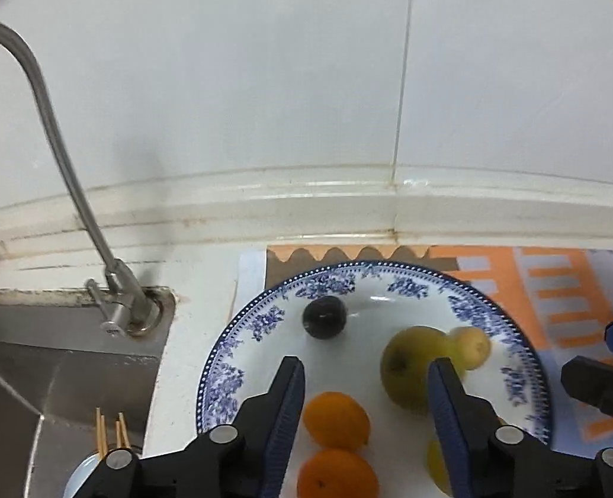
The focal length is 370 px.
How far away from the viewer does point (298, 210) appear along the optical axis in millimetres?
310

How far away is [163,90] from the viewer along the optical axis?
0.253 meters

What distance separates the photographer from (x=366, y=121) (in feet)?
0.879

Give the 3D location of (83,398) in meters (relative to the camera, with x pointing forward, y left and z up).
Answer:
(0.235, 0.185, -0.113)

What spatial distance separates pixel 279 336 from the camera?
24.0cm

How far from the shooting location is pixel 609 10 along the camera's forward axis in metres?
0.166

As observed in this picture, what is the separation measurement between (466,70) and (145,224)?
12.02 inches

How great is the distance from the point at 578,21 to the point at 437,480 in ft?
1.097

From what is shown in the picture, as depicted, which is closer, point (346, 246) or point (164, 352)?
point (164, 352)

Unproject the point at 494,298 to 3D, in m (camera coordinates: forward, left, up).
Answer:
(0.257, -0.147, -0.038)

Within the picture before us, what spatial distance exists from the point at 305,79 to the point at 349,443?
0.786ft

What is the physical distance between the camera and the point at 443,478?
0.143 metres

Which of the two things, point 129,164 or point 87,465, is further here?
point 129,164

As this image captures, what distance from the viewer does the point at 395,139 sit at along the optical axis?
27.7 cm

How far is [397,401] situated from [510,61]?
255 mm

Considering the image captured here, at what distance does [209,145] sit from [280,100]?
71mm

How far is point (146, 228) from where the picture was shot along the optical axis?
1.072 feet

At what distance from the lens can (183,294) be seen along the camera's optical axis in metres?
0.290

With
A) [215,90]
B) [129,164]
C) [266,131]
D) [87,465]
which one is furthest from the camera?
[129,164]

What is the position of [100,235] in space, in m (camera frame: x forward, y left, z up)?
(0.230, 0.148, 0.012)

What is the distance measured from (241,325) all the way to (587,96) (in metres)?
0.338

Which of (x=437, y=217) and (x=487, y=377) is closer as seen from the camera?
(x=487, y=377)

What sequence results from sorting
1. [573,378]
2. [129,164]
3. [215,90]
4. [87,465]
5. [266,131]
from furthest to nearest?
[129,164] > [266,131] > [215,90] > [87,465] > [573,378]
